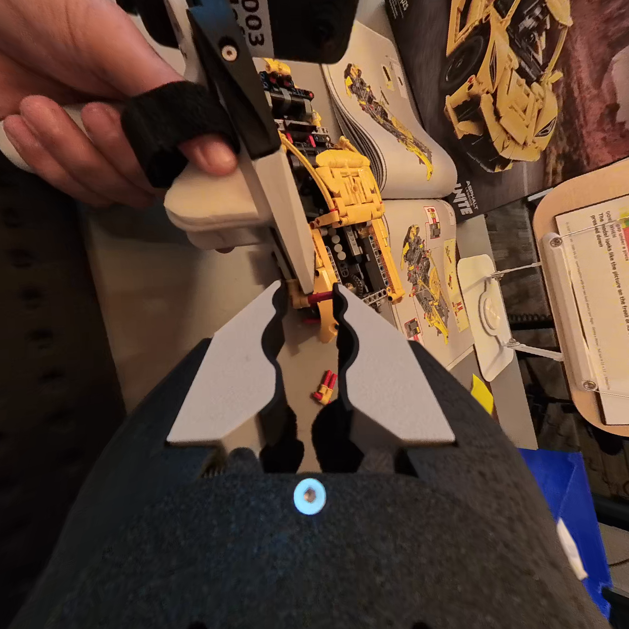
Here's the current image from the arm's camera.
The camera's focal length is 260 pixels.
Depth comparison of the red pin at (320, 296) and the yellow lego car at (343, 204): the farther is the yellow lego car.
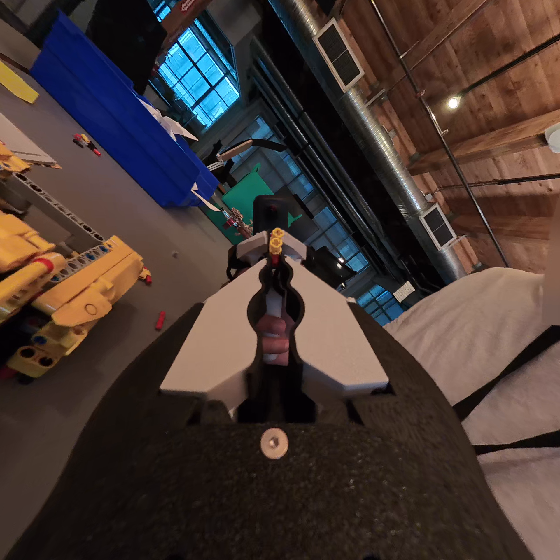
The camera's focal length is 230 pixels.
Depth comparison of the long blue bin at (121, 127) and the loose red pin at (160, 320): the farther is the long blue bin.
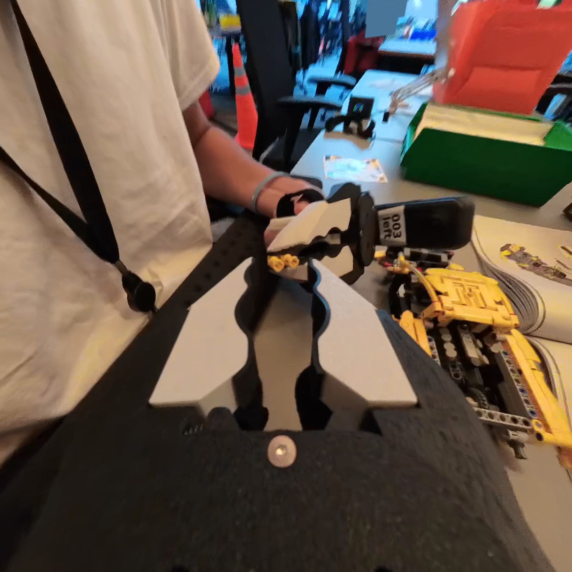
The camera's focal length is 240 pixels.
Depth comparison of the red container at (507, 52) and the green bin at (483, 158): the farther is the red container.
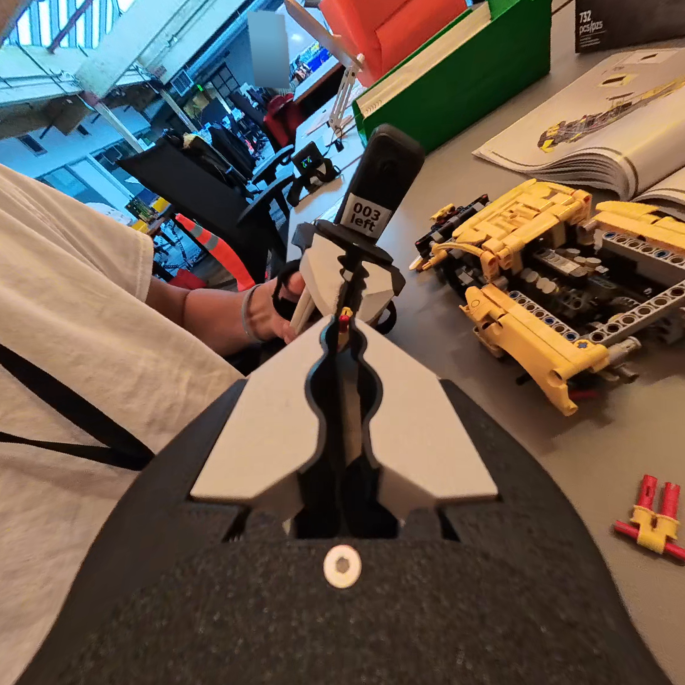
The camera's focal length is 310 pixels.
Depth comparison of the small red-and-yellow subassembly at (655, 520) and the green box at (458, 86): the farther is the green box.
